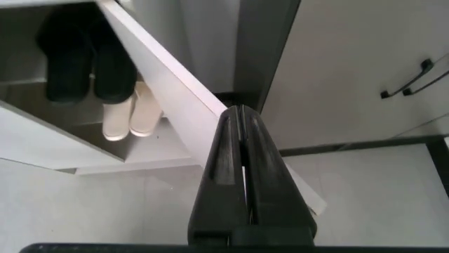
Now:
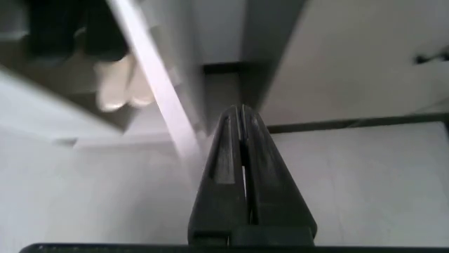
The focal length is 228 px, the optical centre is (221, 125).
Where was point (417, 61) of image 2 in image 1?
[382, 96]
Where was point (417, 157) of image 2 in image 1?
[405, 177]
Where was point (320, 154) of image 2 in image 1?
[313, 177]
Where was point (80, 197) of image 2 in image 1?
[79, 225]
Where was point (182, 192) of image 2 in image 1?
[180, 218]
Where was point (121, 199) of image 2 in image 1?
[120, 225]
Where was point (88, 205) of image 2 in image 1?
[87, 233]
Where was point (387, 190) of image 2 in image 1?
[379, 211]
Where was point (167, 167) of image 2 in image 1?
[165, 193]
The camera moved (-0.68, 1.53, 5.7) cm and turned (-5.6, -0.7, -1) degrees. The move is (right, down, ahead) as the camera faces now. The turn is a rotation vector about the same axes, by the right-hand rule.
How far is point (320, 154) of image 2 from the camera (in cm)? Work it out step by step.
Same point in image 1: (313, 177)
Lens distortion: small
With the camera's turn undone = (313, 177) rotated by (5.6, 0.7, 1) degrees = (314, 156)
Disparity in x = 314 - 320 = -6 px, too small to triangulate
Depth ≈ 102.8 cm
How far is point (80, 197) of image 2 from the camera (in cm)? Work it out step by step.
Same point in image 1: (79, 225)
Lens distortion: small
With the camera's turn undone = (79, 225) rotated by (5.6, 0.7, 1) degrees = (86, 197)
Disparity in x = 86 - 80 = 6 px, too small to triangulate
Depth ≈ 101.1 cm
